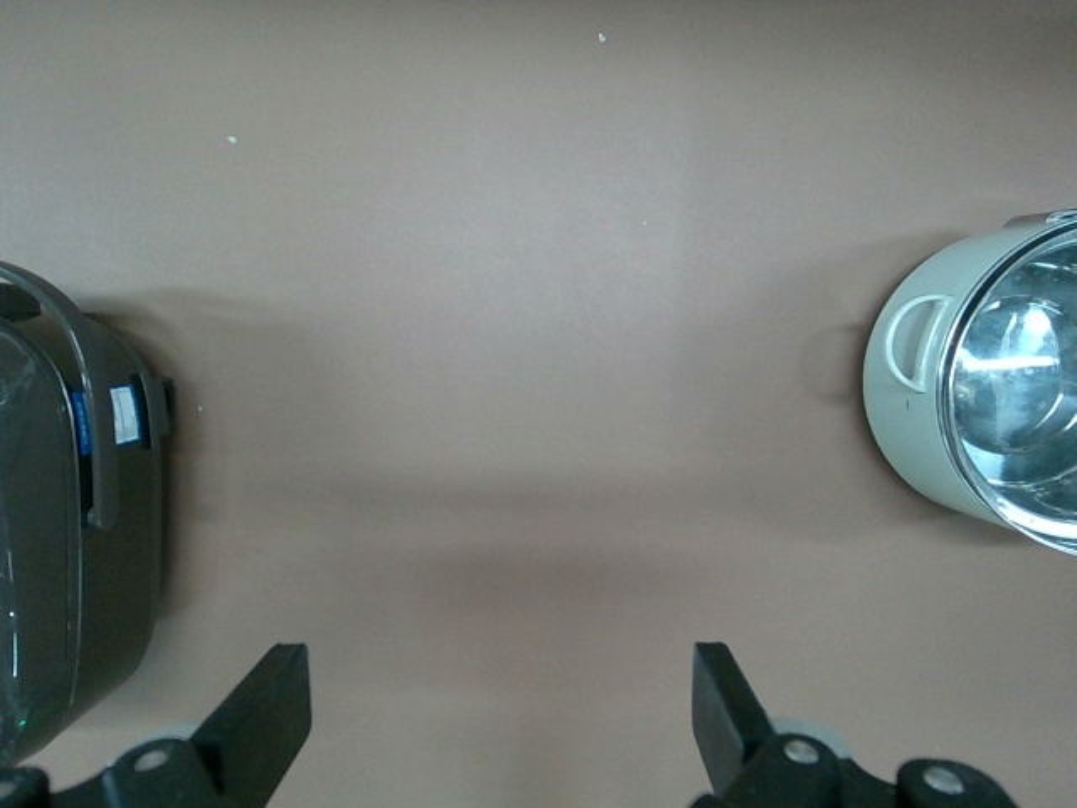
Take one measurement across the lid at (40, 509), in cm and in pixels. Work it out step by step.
Physical size ≈ 28.8 cm
Edges: (40, 352), (40, 746)
Size in pixels = 746 - 352 = 394 px
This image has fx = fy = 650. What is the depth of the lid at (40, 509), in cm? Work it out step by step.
Distance = focal length · physical size / size in pixels = 650 · 28.8 / 394 = 47.5 cm
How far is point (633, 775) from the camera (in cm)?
63.0
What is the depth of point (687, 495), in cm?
60.4
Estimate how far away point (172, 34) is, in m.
0.57
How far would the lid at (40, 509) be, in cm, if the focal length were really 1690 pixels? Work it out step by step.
Distance = focal length · physical size / size in pixels = 1690 · 28.8 / 394 = 123.5 cm
